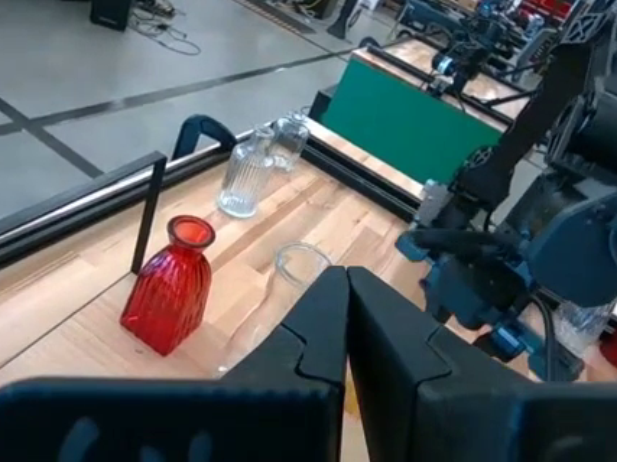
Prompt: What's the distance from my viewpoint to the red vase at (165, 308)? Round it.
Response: Around 0.38 metres

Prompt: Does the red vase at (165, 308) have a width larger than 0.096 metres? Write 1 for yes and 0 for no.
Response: 0

